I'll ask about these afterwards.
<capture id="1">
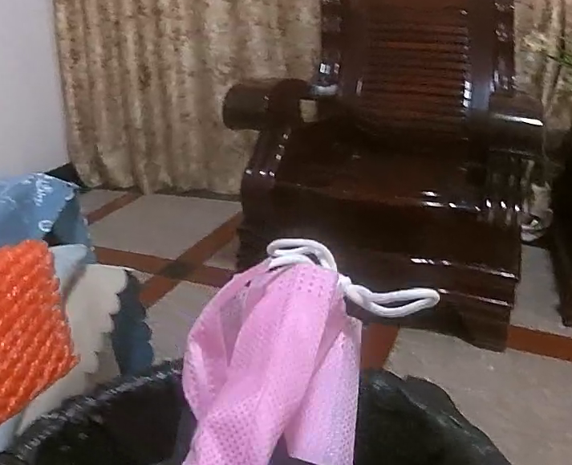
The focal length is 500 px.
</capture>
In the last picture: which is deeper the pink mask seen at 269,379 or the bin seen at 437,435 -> the bin
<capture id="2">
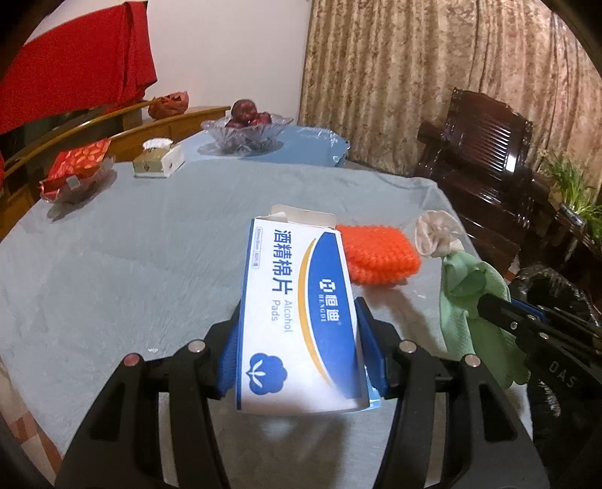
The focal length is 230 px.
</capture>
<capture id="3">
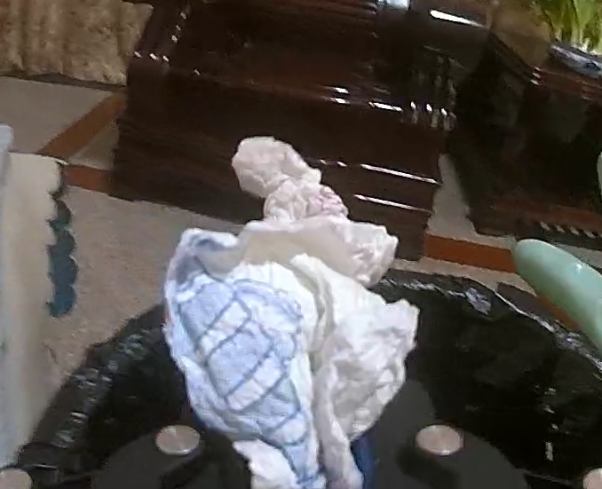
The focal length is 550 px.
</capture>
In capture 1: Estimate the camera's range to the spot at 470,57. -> 153.4cm
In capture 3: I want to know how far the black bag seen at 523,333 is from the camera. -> 31.4cm
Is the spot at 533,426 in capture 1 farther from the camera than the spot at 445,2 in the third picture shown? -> nope
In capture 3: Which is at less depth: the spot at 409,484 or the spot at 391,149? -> the spot at 409,484
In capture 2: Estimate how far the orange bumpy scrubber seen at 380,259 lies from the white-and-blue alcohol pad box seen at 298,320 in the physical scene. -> 15.1cm
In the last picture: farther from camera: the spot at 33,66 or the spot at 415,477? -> the spot at 33,66
